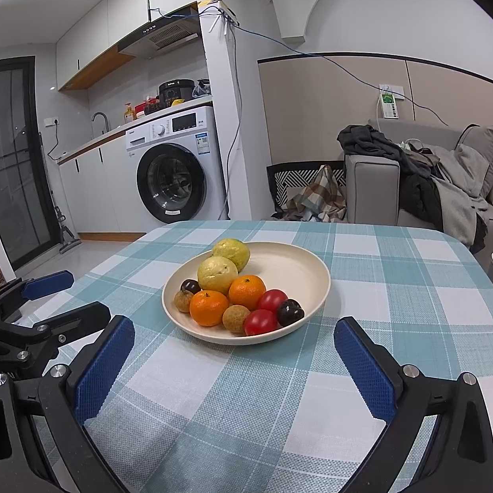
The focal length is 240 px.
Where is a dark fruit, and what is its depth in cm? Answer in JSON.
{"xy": [289, 311], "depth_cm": 20.7}
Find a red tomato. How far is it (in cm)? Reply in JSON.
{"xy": [261, 320], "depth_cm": 20.8}
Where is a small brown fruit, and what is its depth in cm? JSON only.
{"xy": [235, 315], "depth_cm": 22.4}
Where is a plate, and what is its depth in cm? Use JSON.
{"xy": [289, 269], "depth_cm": 32.2}
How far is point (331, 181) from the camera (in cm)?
143.0
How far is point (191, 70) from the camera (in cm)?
146.2
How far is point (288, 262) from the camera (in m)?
0.335
